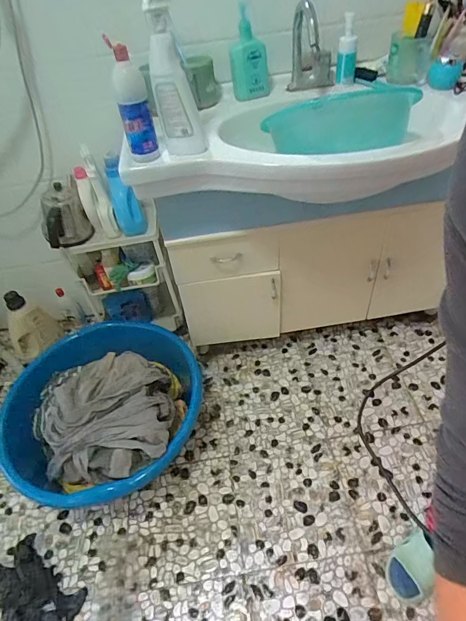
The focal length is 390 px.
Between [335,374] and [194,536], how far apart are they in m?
0.66

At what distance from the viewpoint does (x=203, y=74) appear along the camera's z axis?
3.128 ft

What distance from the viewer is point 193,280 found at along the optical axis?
3.656 ft

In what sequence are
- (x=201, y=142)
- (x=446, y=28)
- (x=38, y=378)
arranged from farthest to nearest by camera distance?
(x=38, y=378) > (x=446, y=28) > (x=201, y=142)

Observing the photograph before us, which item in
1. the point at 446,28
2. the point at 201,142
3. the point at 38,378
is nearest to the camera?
the point at 201,142

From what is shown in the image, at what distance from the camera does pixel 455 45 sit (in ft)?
3.23

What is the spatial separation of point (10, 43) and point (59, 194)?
1.171 feet

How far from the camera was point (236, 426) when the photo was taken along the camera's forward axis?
4.062 ft

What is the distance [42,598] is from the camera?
37.39 inches

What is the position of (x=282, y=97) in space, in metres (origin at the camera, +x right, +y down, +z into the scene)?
(0.131, -0.561, 1.032)

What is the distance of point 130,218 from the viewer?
1153 millimetres

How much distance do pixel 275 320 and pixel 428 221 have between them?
1.703 ft

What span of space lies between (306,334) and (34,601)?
42.95 inches

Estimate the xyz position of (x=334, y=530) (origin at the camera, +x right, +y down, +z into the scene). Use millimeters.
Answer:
(264, 571, 1016)

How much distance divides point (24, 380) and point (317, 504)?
914mm

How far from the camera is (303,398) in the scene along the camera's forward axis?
1287mm

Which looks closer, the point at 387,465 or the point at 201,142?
the point at 201,142

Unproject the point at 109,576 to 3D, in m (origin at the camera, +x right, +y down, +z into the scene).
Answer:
(-0.311, 0.669, 0.983)

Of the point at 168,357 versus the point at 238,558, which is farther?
the point at 168,357

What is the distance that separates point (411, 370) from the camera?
131.0 centimetres

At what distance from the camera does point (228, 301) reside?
1.19 meters

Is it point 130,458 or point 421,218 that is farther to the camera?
point 421,218

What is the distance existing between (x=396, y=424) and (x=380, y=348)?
289mm
